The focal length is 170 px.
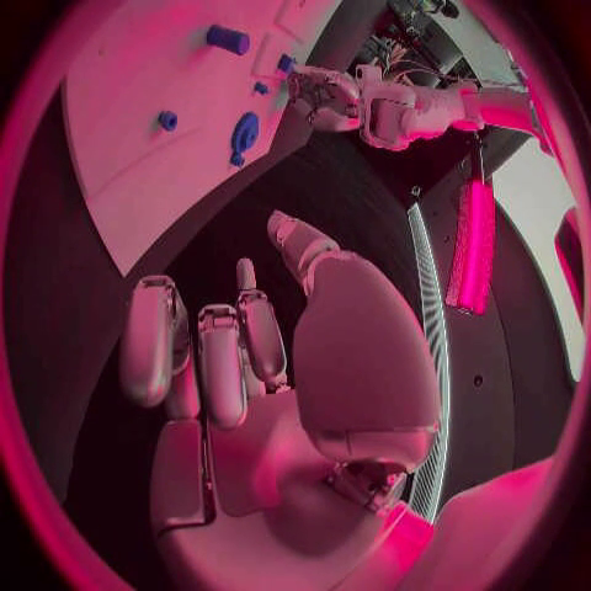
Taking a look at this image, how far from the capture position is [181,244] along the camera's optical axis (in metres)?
0.278

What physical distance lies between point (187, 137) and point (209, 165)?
7.8 cm

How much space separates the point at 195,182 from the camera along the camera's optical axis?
0.204m

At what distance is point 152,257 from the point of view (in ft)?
0.657

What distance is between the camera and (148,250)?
184mm

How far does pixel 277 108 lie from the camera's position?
0.875 ft

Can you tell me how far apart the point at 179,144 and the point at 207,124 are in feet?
0.147

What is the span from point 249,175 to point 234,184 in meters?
0.069

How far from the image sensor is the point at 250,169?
1.240ft

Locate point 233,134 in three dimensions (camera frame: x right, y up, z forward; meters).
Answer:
(-0.094, 0.204, 0.210)

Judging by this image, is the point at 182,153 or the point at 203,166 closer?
the point at 182,153

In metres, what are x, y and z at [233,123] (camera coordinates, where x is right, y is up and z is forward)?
(-0.088, 0.207, 0.192)

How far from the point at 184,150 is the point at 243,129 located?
0.111 m

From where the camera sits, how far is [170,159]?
0.133 m

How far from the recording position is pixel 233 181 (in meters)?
0.340

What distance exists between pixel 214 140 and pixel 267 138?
0.665 ft

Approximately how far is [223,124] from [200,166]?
5.9 cm

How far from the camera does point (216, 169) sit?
233 mm

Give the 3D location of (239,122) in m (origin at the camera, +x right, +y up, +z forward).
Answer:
(-0.082, 0.216, 0.201)
